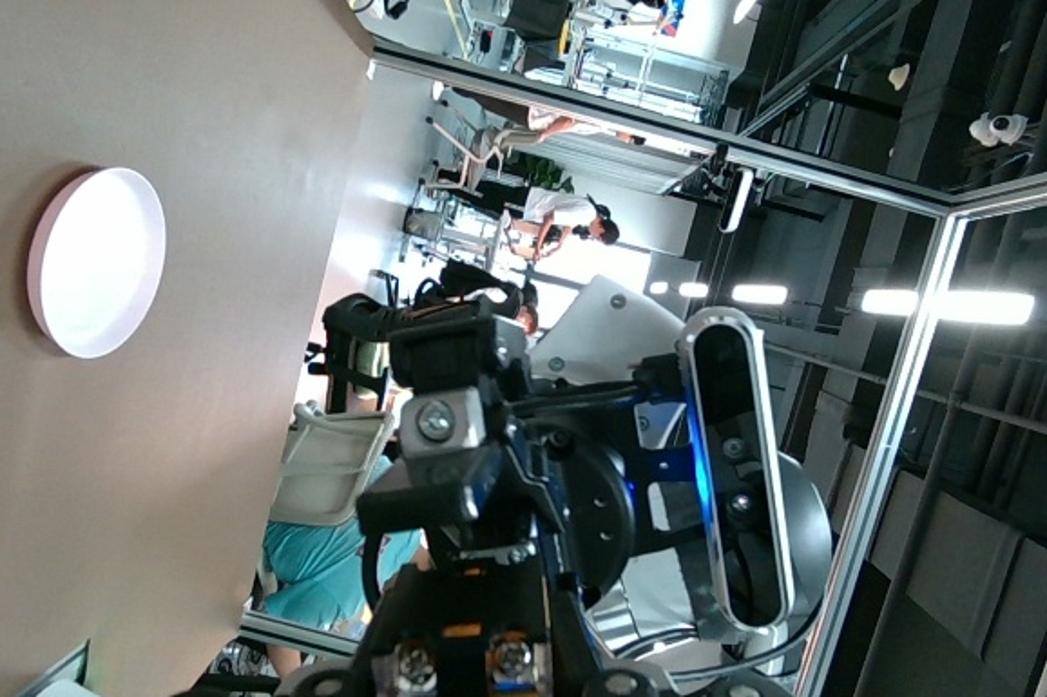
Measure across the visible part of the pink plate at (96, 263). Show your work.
Physical size ≈ 18.0 cm
Opposite edges: (72, 354), (118, 168)
Size in the image = √((118 − 72)² + (354 − 168)²) = 192 px
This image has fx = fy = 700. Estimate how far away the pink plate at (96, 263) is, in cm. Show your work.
Depth = focal length × physical size ÷ size in the image = 700 × 18.0 ÷ 192 = 65.6 cm
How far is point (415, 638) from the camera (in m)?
0.119
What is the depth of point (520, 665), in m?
0.113
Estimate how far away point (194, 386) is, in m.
0.947
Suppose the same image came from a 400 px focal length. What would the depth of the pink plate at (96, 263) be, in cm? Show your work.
Depth = focal length × physical size ÷ size in the image = 400 × 18.0 ÷ 192 = 37.5 cm
